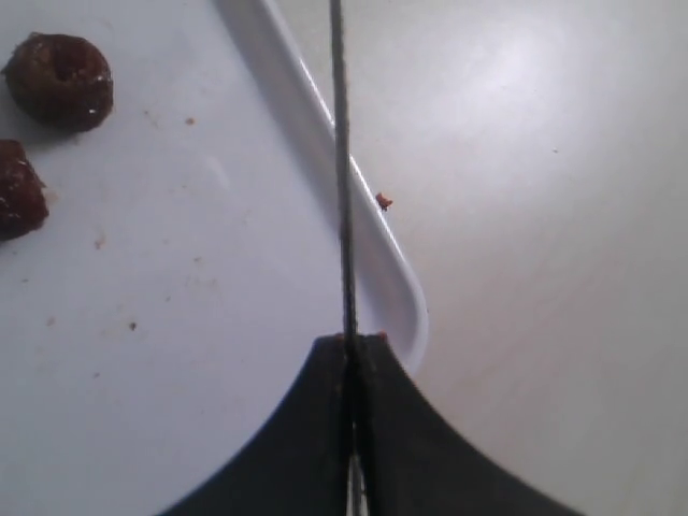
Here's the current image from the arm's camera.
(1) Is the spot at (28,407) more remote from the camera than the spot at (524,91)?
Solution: Nope.
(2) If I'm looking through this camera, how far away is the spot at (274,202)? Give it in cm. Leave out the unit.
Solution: 20.3
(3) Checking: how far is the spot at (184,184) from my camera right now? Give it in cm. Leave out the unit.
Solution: 18.5
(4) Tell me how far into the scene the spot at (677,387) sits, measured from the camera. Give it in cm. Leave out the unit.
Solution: 34.0
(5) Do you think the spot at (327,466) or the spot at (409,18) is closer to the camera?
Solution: spot at (327,466)
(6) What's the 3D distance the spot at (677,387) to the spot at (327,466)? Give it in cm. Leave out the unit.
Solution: 35.2
